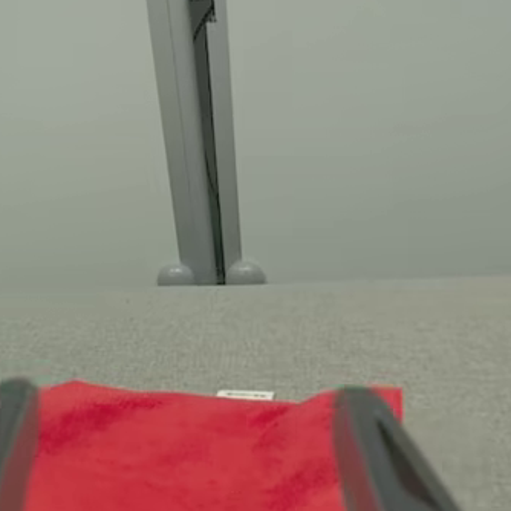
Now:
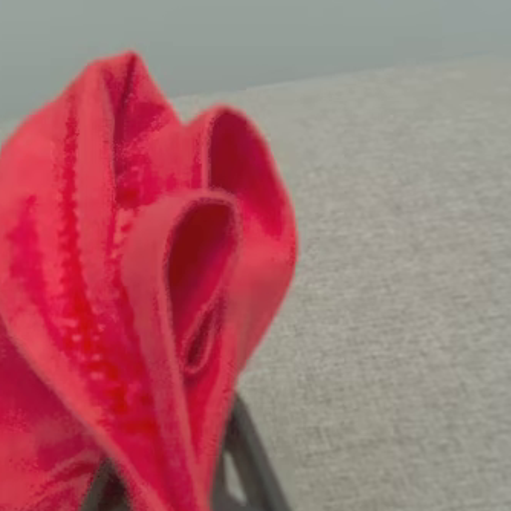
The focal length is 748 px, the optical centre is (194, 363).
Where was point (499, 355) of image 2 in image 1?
out of view
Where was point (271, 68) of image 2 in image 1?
out of view
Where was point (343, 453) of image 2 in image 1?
out of view
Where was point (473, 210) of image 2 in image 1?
out of view
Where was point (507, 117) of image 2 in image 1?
out of view
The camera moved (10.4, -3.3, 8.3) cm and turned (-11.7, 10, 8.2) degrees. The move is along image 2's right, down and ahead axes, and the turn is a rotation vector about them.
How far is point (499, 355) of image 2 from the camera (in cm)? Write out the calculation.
In image 1: out of view, so can't triangulate
Depth ≈ 21.1 cm
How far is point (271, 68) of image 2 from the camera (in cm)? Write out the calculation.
In image 1: out of view, so can't triangulate
Depth ≈ 62.1 cm
